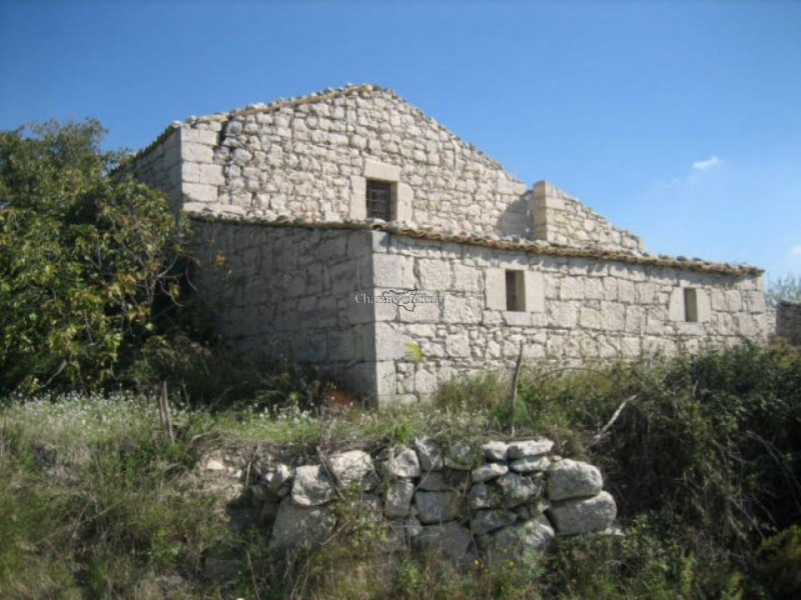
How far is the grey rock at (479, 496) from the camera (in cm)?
569.1
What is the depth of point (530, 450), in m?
5.855
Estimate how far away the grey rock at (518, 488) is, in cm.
574.6
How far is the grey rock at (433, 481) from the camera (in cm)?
571.5
